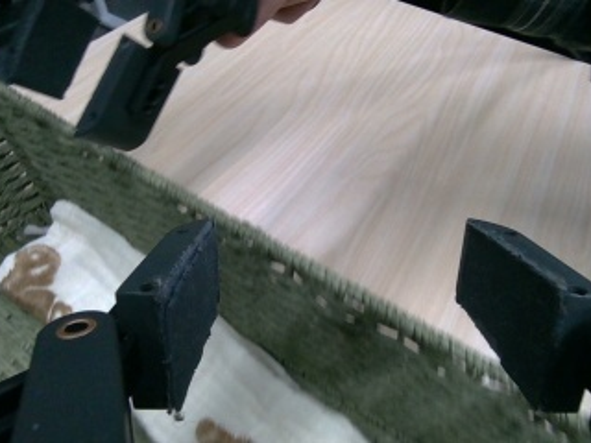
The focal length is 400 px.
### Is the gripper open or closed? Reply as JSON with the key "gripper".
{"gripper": "open"}

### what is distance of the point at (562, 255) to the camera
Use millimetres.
313

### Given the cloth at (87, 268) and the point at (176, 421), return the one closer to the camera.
point at (176, 421)

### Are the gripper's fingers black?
Yes, the gripper's fingers are black.

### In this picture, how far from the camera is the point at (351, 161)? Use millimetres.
362

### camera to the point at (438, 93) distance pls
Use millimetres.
431

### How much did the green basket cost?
I can't tell the basket's price from the photo.

